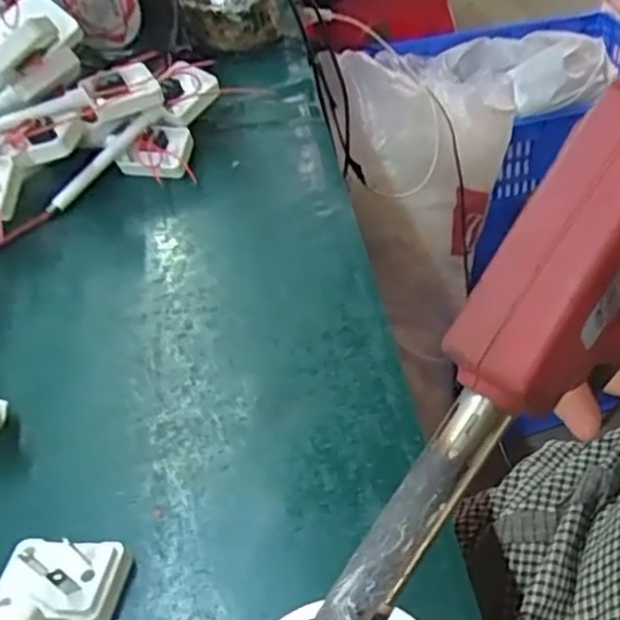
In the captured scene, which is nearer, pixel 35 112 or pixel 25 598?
pixel 25 598

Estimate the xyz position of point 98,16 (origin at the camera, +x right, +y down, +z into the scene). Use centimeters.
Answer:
(-14.5, -20.8, 60.4)

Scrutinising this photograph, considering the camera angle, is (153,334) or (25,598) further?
(153,334)

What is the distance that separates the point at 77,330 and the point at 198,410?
9.9cm

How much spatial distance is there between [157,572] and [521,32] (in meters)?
1.534

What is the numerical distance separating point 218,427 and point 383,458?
88mm

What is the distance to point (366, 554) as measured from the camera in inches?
6.14

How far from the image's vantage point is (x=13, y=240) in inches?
19.55

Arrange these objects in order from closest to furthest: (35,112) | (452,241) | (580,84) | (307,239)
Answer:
1. (307,239)
2. (35,112)
3. (452,241)
4. (580,84)

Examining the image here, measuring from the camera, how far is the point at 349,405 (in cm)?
35.1

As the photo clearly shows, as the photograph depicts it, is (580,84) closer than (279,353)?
No

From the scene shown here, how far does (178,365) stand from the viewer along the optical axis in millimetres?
395

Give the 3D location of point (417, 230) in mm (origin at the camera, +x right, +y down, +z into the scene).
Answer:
(157, -105, 954)

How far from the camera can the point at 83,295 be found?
452mm

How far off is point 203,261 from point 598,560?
1.003 feet

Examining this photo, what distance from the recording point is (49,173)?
534 millimetres

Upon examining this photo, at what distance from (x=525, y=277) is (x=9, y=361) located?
0.335 meters

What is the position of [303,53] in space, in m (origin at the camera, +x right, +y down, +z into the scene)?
(0.004, -0.221, 0.674)

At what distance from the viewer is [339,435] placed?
13.26 inches

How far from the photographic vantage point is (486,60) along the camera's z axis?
1.459 metres

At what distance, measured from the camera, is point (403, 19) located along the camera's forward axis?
1545mm

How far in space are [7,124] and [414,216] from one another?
537mm

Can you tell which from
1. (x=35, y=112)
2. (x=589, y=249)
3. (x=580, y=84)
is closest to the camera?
(x=589, y=249)
